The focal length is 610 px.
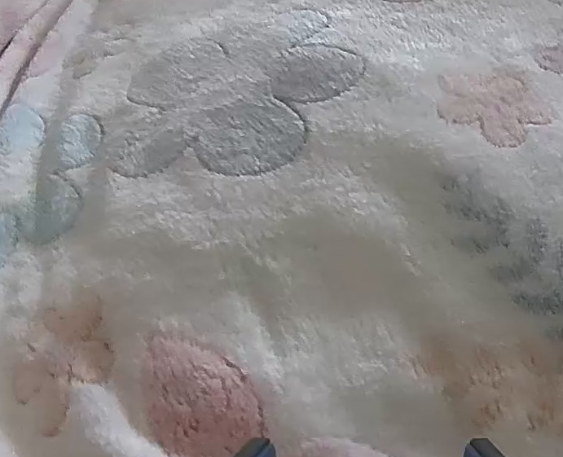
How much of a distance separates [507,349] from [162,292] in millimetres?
160

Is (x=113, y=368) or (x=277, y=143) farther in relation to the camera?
(x=277, y=143)

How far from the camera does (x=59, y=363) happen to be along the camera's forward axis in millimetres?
272

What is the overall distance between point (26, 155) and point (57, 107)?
5.3 centimetres

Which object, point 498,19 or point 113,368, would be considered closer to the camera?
point 113,368

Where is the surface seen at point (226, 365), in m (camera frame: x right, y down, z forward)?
(-0.024, 0.057, 0.254)

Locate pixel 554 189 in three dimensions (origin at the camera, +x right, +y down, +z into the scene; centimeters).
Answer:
(13.3, -2.2, 27.8)

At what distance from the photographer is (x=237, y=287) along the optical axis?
28.0cm

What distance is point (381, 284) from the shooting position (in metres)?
0.26

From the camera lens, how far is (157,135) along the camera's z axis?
14.71 inches

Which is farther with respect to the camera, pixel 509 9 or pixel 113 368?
pixel 509 9

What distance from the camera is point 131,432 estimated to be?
0.24 meters

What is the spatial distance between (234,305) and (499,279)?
11.9 cm

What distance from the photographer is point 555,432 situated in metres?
0.20

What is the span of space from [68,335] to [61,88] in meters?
0.24

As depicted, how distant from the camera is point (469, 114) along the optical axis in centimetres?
32.5

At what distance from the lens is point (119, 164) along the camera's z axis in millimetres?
364

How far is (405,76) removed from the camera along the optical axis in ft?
1.18

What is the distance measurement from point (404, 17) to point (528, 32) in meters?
0.09

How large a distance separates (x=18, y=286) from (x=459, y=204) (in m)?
0.24

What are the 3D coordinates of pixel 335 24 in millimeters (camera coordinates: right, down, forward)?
(35, -147, 417)
